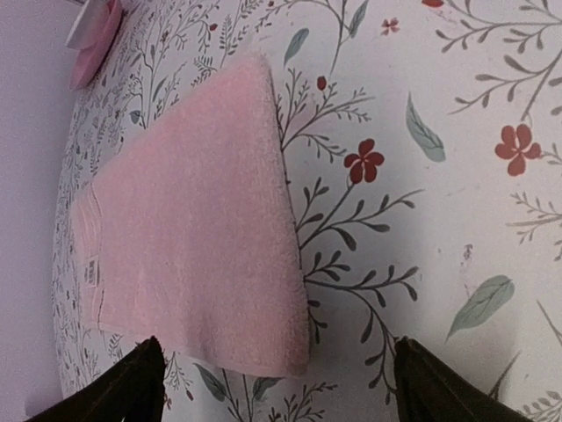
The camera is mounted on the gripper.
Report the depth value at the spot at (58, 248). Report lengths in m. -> 0.423 m
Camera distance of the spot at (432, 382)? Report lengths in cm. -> 6.5 cm
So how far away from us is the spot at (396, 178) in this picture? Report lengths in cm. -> 11.1 cm
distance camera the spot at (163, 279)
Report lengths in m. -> 0.191 m
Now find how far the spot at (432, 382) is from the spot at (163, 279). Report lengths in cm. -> 17.5 cm
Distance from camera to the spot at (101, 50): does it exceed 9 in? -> Yes
